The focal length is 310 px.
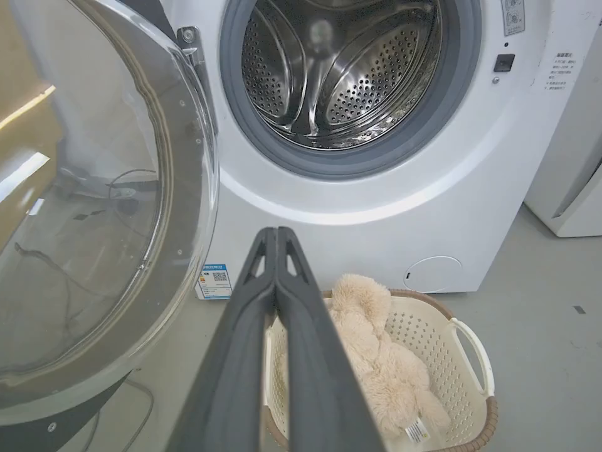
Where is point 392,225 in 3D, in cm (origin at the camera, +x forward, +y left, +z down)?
(54.9, -15.9, -0.2)

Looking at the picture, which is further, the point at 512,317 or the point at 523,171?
the point at 512,317

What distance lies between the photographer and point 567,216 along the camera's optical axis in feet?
2.573

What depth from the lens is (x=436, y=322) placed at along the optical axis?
1.665 ft

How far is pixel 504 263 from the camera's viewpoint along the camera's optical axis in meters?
0.777

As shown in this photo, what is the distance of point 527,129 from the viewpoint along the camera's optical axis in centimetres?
44.3

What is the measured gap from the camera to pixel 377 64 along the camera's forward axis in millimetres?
732

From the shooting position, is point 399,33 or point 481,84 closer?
point 481,84

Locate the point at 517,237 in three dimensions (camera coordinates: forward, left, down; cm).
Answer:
(84.4, -57.8, 3.1)

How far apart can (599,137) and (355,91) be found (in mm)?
551

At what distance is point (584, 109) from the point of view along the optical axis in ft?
2.290

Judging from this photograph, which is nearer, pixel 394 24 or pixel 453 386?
pixel 453 386

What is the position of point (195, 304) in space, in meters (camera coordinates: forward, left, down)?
(0.706, 0.250, 0.183)

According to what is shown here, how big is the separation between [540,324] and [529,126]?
431 millimetres

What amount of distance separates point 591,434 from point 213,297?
701 millimetres

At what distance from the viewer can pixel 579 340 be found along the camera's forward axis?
0.610 m

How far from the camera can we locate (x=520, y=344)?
2.000 feet

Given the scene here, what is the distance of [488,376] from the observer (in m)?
0.401

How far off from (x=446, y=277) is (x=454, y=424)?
28.8 cm

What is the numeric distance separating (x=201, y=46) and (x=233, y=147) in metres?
0.144

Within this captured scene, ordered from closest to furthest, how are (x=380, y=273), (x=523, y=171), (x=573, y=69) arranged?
(x=573, y=69) → (x=523, y=171) → (x=380, y=273)

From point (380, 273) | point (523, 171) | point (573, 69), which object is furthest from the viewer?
point (380, 273)

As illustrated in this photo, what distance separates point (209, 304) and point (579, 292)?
839mm
